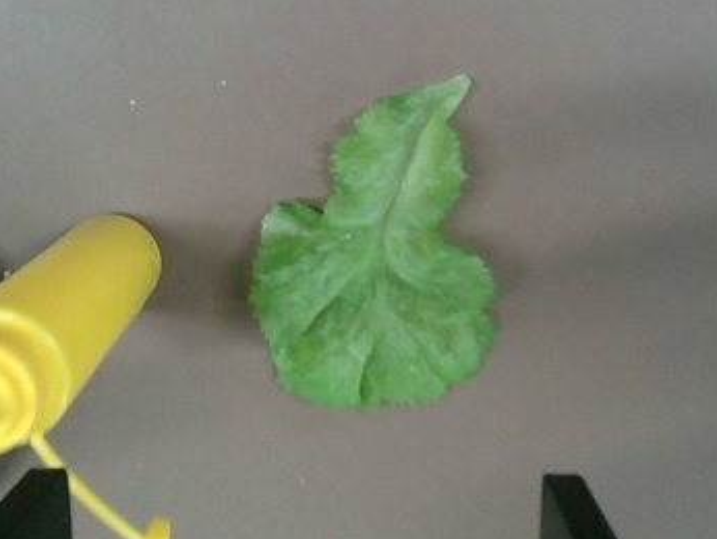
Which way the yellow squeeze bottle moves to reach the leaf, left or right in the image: right.
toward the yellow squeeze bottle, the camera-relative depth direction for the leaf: closer
